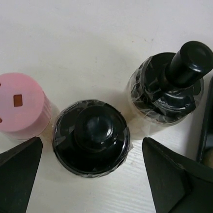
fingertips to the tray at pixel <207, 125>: 17.3 centimetres
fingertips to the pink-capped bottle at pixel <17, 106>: 6.0 centimetres
